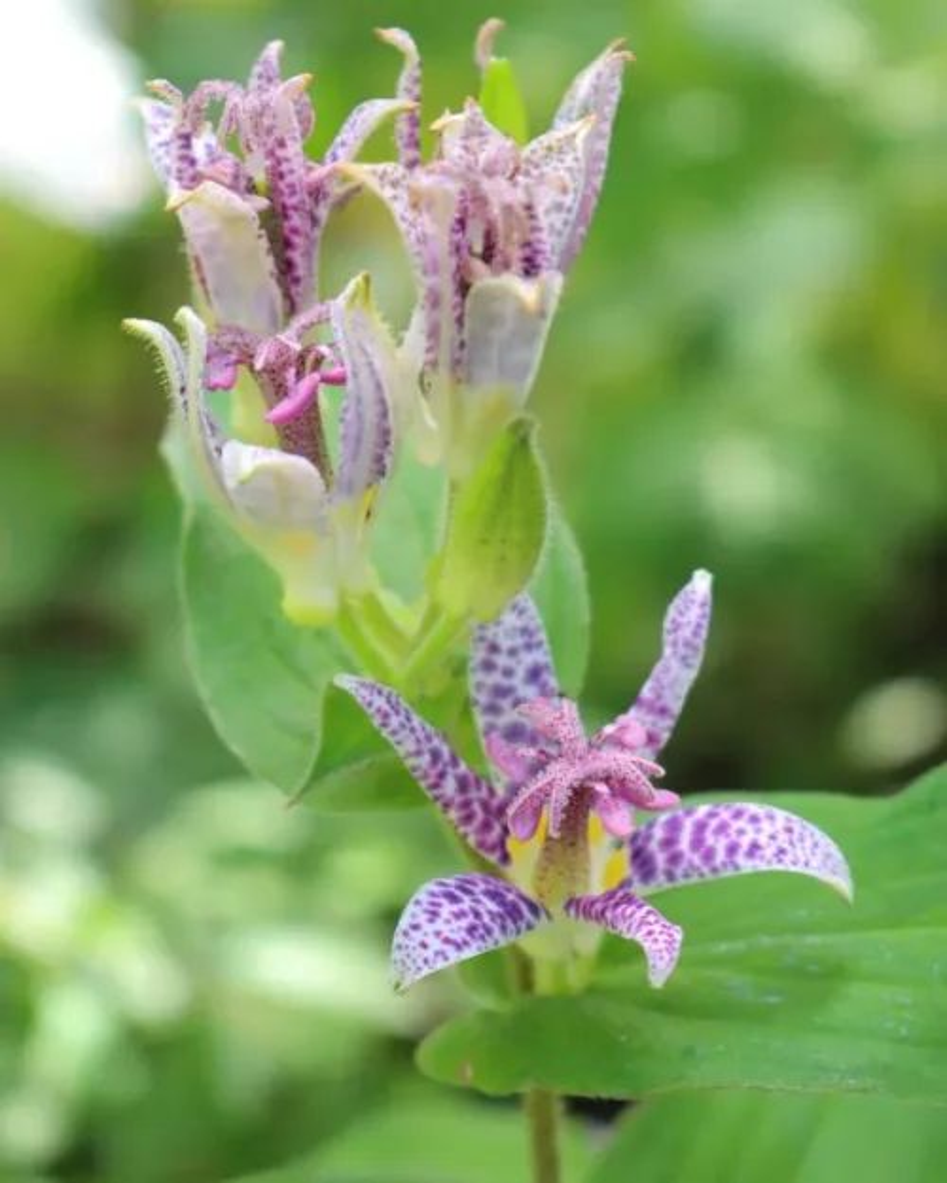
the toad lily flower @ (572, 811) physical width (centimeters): 2.7
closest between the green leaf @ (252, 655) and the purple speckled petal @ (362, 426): purple speckled petal
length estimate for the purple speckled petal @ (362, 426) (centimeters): 2.0
